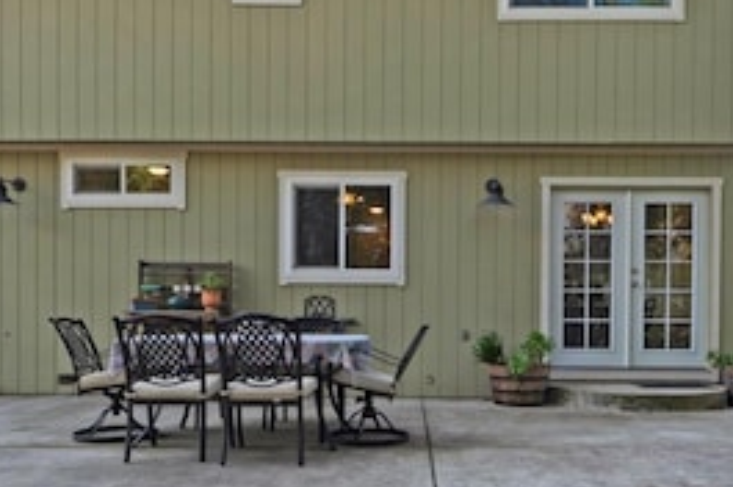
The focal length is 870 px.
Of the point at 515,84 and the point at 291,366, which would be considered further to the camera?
the point at 515,84

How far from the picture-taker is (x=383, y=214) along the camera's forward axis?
8.03m

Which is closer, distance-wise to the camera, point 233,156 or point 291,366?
point 291,366

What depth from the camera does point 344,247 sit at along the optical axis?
26.3 feet

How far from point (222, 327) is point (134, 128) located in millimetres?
4025

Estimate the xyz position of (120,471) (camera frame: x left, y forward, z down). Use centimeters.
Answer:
(122, 427, 114)

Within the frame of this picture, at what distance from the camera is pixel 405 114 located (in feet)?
25.9

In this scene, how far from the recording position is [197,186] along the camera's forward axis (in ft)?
26.8

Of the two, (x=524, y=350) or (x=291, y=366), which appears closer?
(x=291, y=366)

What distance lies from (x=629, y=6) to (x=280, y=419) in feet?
15.6

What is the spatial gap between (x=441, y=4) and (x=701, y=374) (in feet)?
13.2

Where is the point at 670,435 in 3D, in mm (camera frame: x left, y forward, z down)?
(-1912, 5246, 1210)

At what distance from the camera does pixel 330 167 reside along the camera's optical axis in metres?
8.09

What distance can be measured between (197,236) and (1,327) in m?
2.00

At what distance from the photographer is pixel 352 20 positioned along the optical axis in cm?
804

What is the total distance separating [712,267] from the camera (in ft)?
25.2

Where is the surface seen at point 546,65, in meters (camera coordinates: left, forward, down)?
(-1.60, 7.80, -1.54)

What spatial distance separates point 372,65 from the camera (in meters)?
7.96

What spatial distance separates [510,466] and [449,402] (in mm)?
3155

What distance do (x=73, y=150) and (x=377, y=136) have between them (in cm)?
281

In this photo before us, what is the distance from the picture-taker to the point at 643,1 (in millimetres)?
7863
